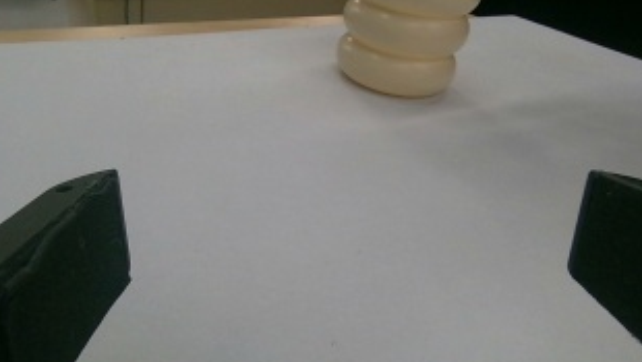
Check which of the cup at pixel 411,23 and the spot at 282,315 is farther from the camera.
cup at pixel 411,23
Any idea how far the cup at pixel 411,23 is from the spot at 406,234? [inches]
7.1
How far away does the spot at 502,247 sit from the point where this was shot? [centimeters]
23.5
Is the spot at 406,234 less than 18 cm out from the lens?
No
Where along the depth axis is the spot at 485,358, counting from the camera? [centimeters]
17.6
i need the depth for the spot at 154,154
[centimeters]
25.6
